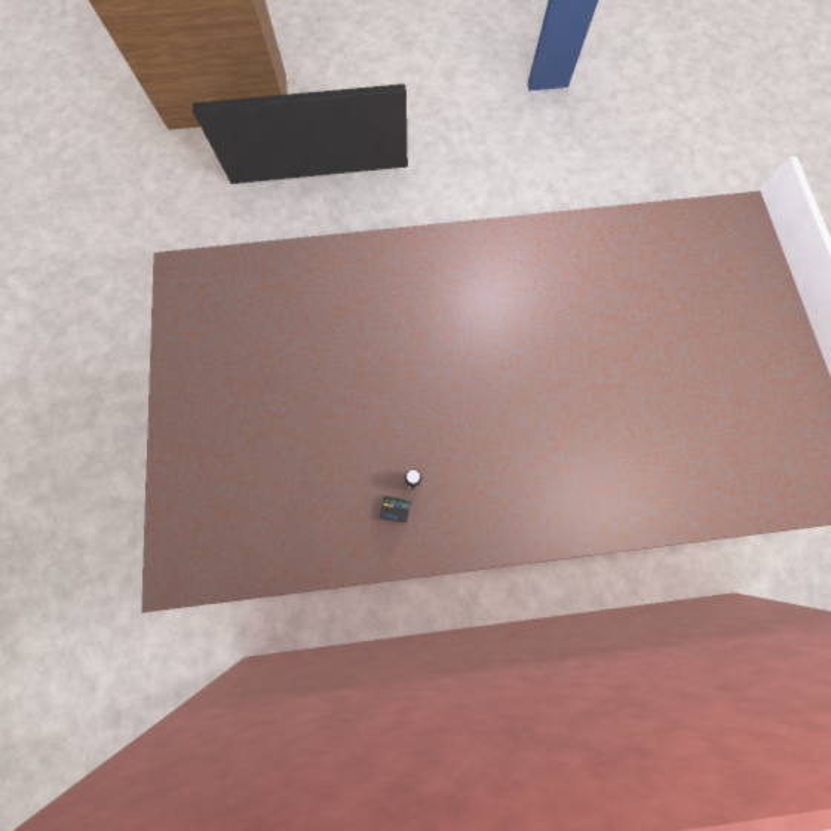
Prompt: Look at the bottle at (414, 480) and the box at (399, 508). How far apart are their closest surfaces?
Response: Approx. 30 millimeters

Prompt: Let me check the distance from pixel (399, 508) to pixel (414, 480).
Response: Approx. 107 millimeters

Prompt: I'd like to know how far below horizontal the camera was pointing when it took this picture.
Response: Approx. 75 degrees

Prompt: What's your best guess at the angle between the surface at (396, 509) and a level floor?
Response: Approx. 0 degrees

